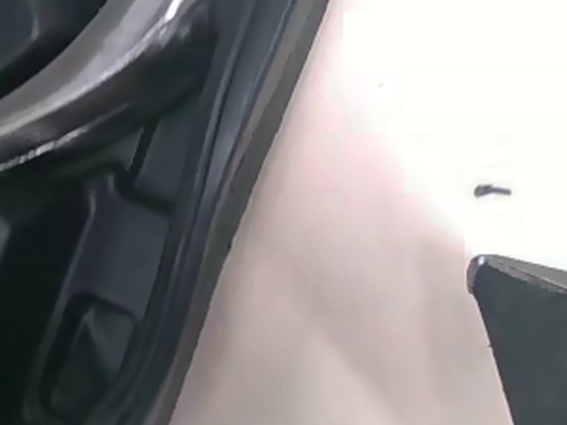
What distance separates the spot at pixel (336,6) from the spot at pixel (245,171)? (Unit: centimeters) Digits only. 3.8
Say the depth of the spot at pixel (511,63). (Unit: centimeters) Digits only. 12.7
Using depth, how far is the spot at pixel (107,296) from the spot at pixel (511,63)? (Unit: centimeters) Digits only. 7.6
Give me the range from the camera to the spot at pixel (95,386). (Unit: centimeters) Digits only. 12.0
Please report the distance between the lens and the spot at pixel (566,164). (Unit: centimeters) Digits only. 12.4
